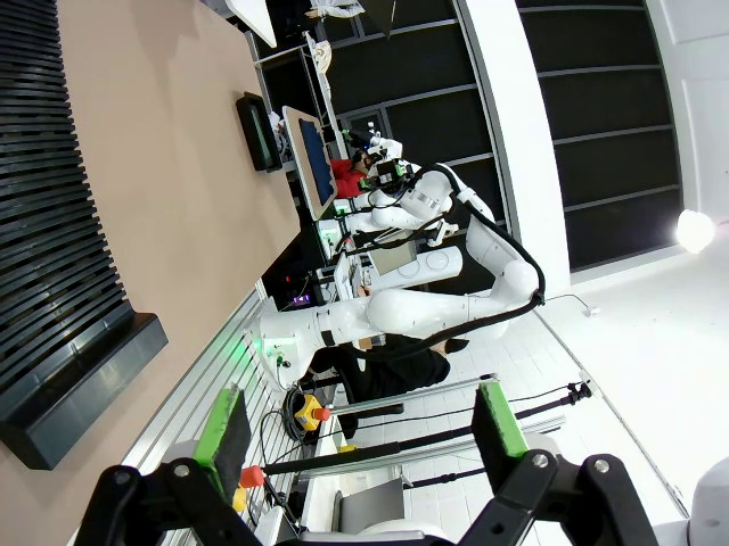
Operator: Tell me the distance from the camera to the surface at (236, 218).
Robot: Approx. 27.2 in.
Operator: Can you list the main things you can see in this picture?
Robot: There are white robot arms with black cables, a black gripper with green pads, a tan tabletop, a black ribbed object, red and yellow buttons, people in the background and dark windows.
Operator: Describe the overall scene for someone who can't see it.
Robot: This is a sideways view of a bright indoor workspace, seen past the two jaws of a gripper. A white robot arm wrapped in black cable is mounted beside a tan table that holds a black ribbed object and a small black container. People and more equipment are in the background, in front of dark windows.
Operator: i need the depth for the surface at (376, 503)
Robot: Approx. 41.3 in.
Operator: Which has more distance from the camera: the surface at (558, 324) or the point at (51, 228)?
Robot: The surface at (558, 324).
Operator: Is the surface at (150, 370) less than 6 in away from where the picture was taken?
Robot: No.
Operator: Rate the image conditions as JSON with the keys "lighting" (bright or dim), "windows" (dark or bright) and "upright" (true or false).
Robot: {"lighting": "bright", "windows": "dark", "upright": false}
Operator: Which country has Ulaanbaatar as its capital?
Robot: Ulaanbaatar is the capital of Mongolia.
